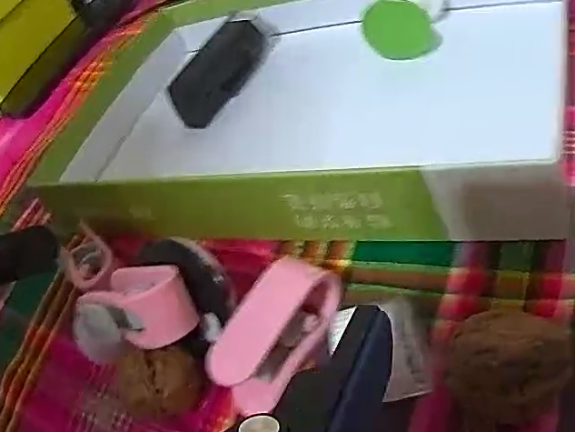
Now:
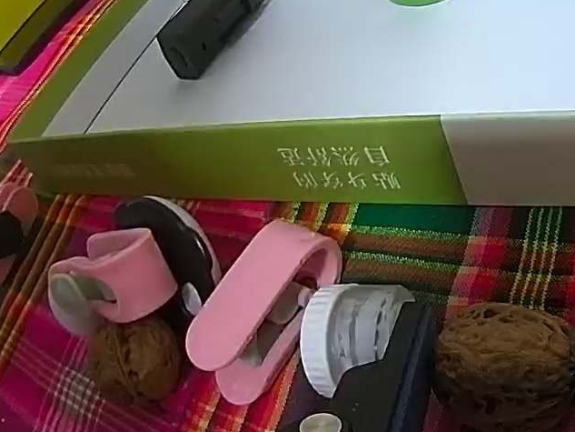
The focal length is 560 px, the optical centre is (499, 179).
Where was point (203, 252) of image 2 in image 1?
[221, 286]
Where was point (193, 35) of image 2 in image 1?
[197, 87]
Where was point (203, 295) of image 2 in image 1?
[221, 322]
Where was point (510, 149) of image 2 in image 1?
[482, 193]
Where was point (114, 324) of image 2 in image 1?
[141, 350]
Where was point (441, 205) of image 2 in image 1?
[427, 241]
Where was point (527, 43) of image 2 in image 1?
[501, 93]
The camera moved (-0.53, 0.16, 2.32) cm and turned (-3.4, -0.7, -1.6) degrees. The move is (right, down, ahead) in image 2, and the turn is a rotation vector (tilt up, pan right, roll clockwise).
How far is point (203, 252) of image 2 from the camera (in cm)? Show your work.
Same point in image 1: (221, 286)
Lens distortion: too large to triangulate
Depth by eye ~ 13.1 cm
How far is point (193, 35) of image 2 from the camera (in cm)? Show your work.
Same point in image 1: (197, 87)
Lens distortion: too large to triangulate
Depth by eye ~ 21.4 cm
